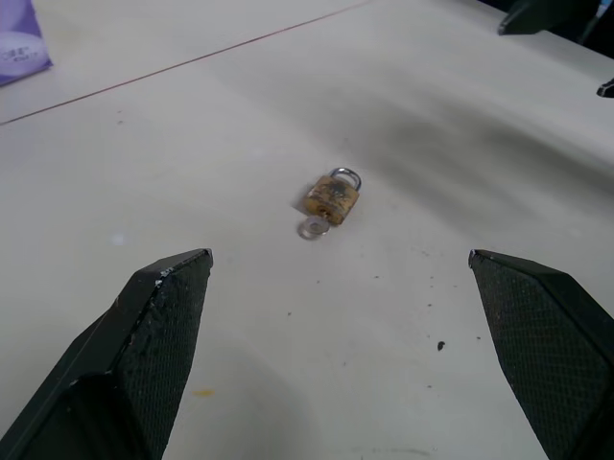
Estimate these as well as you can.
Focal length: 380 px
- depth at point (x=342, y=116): 261 mm.
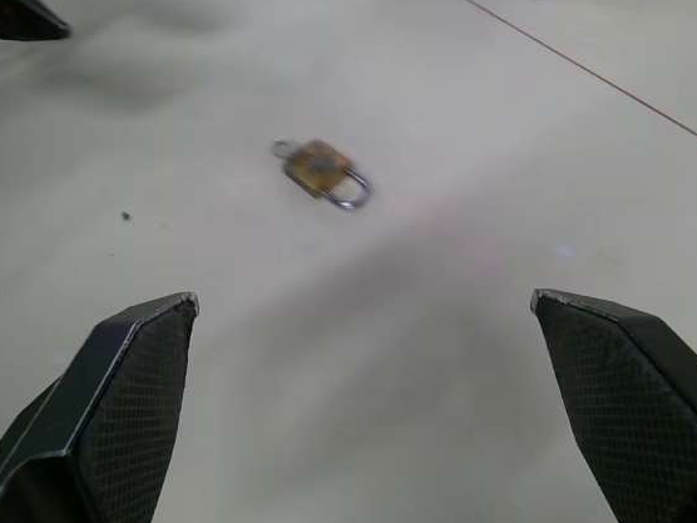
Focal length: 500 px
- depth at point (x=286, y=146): 237 mm.
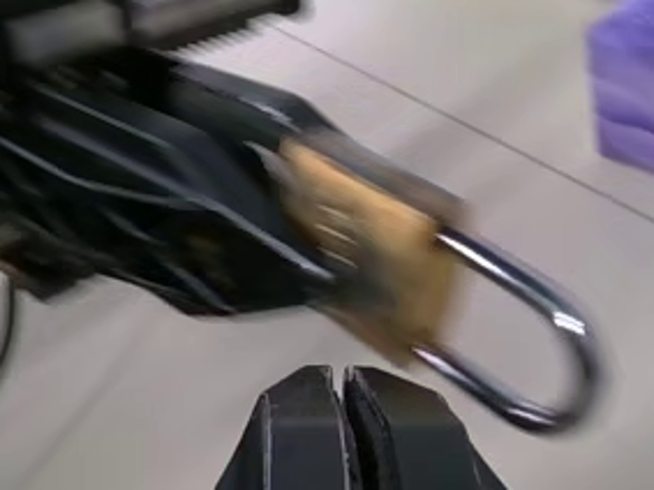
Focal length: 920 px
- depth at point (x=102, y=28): 152 mm.
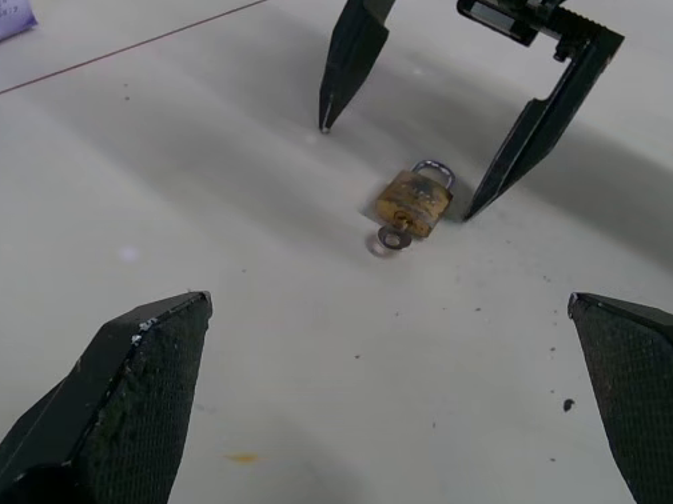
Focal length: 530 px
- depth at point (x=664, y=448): 72 mm.
